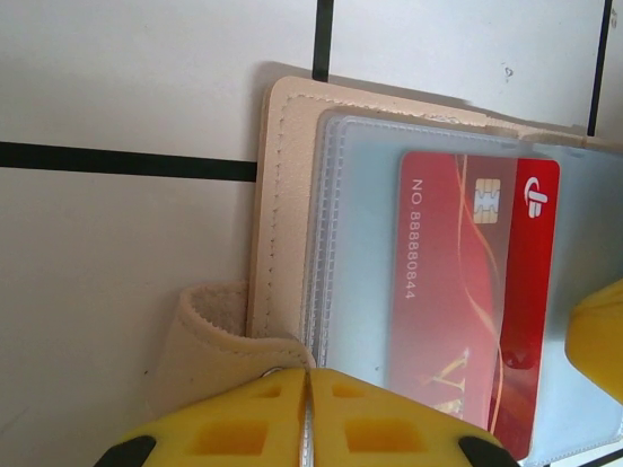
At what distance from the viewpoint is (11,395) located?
7.3cm

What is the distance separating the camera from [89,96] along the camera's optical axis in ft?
0.239

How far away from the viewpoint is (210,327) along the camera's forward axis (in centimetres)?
8.3

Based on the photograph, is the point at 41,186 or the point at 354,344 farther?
the point at 354,344

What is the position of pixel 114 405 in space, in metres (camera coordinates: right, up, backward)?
(-0.037, -0.032, -0.082)

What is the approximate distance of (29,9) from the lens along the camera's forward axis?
0.220 ft

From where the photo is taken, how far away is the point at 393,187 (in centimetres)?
9.8

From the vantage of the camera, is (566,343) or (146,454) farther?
(566,343)

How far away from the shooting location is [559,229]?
0.422 ft

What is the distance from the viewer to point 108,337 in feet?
0.261

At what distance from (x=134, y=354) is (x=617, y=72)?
16.4 centimetres

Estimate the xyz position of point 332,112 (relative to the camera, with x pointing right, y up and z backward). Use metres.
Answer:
(0.004, 0.026, -0.094)

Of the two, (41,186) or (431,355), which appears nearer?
(41,186)

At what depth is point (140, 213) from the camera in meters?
0.079

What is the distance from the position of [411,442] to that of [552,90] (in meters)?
0.110

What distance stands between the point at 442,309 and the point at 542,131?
0.062 m

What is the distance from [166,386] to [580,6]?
151 mm

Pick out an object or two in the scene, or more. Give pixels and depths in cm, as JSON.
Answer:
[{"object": "card holder", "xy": [280, 201], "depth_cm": 9.1}]
